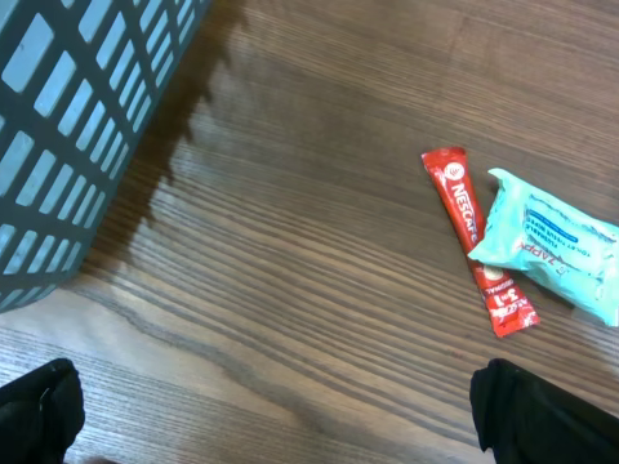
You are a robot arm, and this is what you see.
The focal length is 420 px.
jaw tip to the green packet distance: 0.288 meters
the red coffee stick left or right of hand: right
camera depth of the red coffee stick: 0.320 meters
